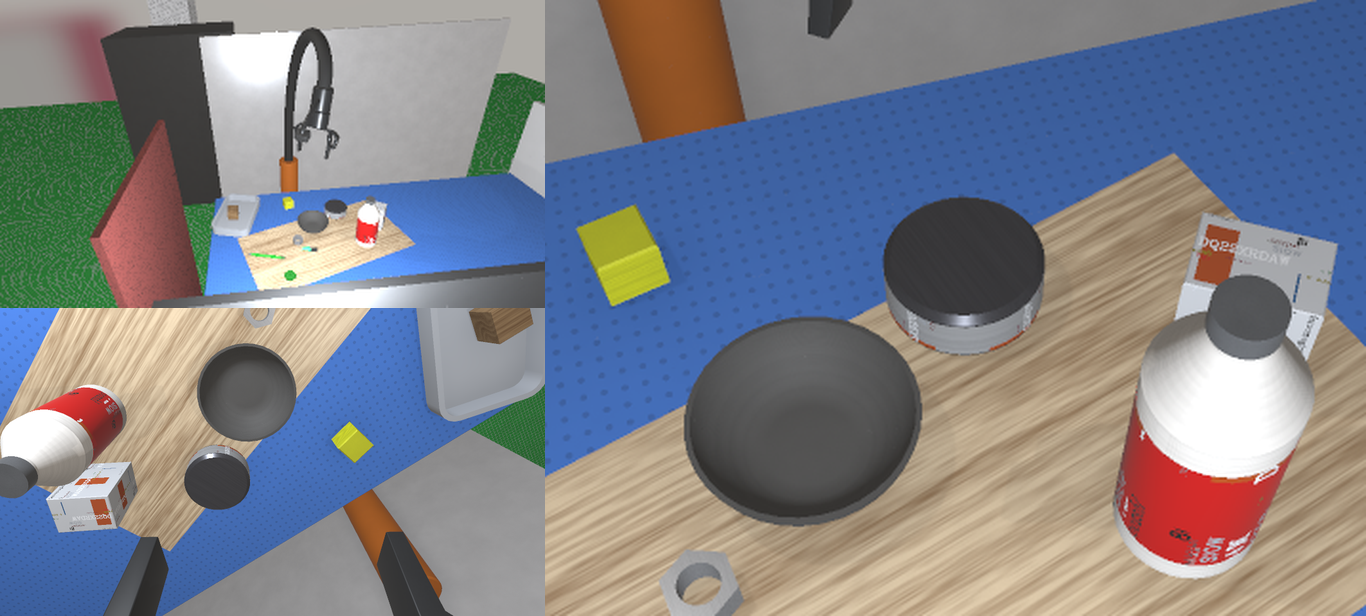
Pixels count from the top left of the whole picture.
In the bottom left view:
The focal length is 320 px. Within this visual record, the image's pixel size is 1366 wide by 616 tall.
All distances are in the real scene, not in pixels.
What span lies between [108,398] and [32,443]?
12.3 centimetres

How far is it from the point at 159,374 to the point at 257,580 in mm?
695

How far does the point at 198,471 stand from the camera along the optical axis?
40.6 centimetres

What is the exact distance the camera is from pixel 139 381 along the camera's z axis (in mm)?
385

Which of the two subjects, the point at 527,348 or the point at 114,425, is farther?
the point at 527,348

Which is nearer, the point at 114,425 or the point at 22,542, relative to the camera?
the point at 114,425

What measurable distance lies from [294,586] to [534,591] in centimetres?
48.6

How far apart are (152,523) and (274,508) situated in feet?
0.595

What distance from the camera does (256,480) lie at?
0.462 meters

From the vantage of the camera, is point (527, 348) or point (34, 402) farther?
point (527, 348)

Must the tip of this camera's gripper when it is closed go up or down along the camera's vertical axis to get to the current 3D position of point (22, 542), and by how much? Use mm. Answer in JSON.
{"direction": "down", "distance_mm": 82}

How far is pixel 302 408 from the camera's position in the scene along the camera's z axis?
1.383 ft

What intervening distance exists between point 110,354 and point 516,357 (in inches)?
19.82

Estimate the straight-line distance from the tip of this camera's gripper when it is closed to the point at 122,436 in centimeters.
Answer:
35.0

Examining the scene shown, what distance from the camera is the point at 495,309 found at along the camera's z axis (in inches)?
13.80

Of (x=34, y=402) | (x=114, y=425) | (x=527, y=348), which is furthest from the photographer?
(x=527, y=348)

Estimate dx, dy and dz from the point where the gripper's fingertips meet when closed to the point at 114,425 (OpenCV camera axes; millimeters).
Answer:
(-178, -77, 233)

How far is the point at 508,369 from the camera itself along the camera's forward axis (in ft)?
1.382

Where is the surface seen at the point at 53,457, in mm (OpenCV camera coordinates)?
(-183, -3, 269)

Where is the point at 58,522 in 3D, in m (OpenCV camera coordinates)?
(-0.239, 0.068, 0.360)

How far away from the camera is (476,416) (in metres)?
0.451

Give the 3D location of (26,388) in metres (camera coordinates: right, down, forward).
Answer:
(-0.288, -0.085, 0.377)

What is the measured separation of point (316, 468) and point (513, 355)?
0.291 m

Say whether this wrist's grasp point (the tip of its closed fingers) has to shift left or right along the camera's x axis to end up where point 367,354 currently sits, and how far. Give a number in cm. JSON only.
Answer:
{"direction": "right", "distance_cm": 11.8}

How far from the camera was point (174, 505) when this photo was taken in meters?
0.464

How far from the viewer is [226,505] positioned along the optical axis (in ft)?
1.415

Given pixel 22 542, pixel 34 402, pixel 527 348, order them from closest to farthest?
1. pixel 34 402
2. pixel 527 348
3. pixel 22 542
